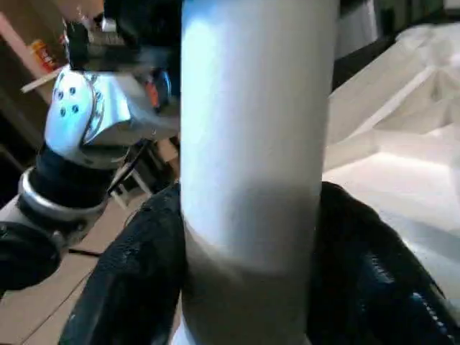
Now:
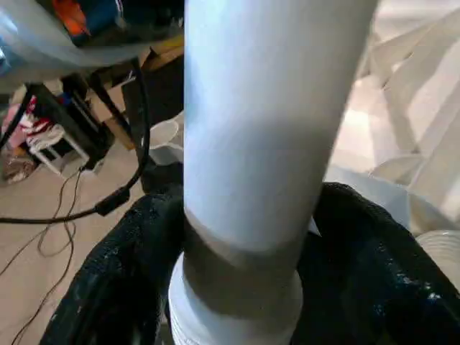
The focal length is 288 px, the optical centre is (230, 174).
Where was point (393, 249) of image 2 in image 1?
on the gripper
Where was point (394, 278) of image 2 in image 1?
on the gripper
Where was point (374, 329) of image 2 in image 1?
on the gripper
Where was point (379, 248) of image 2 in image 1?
on the gripper
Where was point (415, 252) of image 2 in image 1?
on the gripper
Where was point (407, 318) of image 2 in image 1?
on the gripper
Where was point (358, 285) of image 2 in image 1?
on the gripper
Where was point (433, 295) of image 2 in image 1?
on the gripper
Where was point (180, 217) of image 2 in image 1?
on the gripper
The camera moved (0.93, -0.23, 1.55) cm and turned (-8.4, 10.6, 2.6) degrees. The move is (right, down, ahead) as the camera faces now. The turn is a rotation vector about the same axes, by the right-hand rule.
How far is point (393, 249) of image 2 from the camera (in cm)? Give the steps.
Same point in image 1: it moves with the camera, so can't triangulate
Estimated depth ≈ 6.7 cm
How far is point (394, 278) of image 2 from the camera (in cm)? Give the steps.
Same point in image 1: it moves with the camera, so can't triangulate
Estimated depth ≈ 6.3 cm
